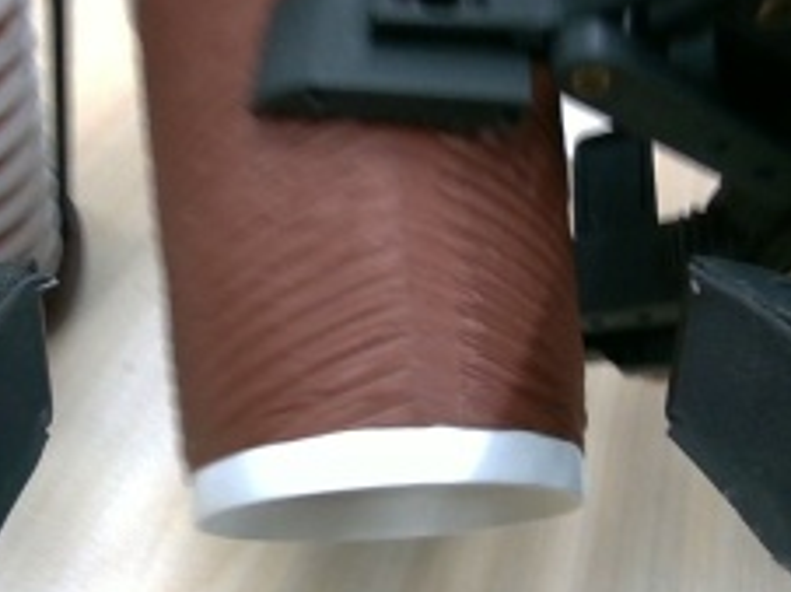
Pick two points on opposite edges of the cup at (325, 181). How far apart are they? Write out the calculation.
Actual size ~ 6.9 cm
Edge pixels: (159, 194), (560, 163)
Size in pixels = sqrt((560 - 159)**2 + (194 - 163)**2) = 402 px
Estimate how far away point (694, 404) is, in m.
0.092
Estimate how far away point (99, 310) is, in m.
0.285
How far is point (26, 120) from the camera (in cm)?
22.4
